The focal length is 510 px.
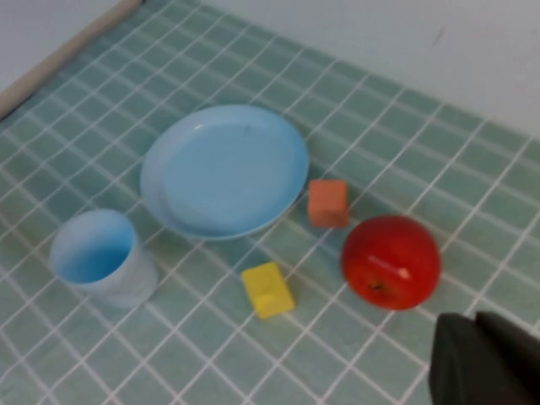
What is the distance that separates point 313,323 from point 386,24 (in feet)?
1.072

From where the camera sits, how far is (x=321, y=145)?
0.569 meters

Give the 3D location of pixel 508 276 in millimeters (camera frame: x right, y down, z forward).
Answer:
(216, 60, 454)

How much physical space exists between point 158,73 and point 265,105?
0.162 meters

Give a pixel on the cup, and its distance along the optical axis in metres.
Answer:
(102, 258), 0.488 metres

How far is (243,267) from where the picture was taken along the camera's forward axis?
0.497m

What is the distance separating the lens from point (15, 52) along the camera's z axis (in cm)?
68.8

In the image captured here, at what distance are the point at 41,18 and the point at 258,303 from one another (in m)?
0.519

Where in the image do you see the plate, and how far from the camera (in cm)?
(224, 168), 56.7 cm

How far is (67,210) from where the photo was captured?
575 mm

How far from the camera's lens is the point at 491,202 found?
49.7 centimetres

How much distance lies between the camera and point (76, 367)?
0.472 m

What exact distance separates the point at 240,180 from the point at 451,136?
0.758 feet

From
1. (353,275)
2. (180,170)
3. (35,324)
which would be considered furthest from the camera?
(180,170)

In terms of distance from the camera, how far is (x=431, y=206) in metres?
0.506

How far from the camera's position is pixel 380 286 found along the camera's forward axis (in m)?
0.414

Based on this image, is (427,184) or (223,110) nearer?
(427,184)

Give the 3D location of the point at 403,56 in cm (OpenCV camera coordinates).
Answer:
(15.5, -16.7, 56.6)
